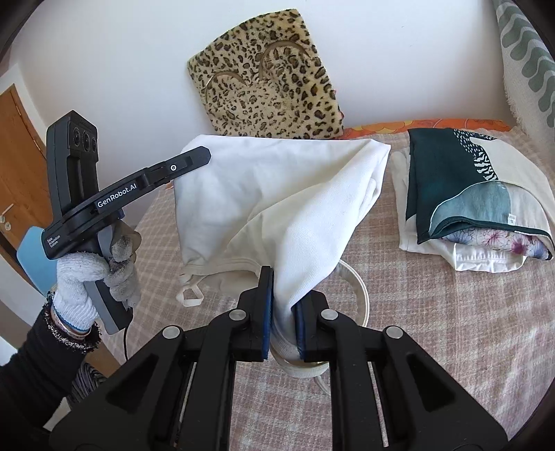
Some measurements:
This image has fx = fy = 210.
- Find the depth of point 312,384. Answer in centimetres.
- ~17.8 cm.
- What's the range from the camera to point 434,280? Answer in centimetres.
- ~19.2 cm.
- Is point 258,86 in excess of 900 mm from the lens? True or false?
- False.
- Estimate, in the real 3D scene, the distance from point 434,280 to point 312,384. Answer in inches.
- ~7.1 in.
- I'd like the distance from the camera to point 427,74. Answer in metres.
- ~0.347 m.
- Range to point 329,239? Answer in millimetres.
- ~108 mm.
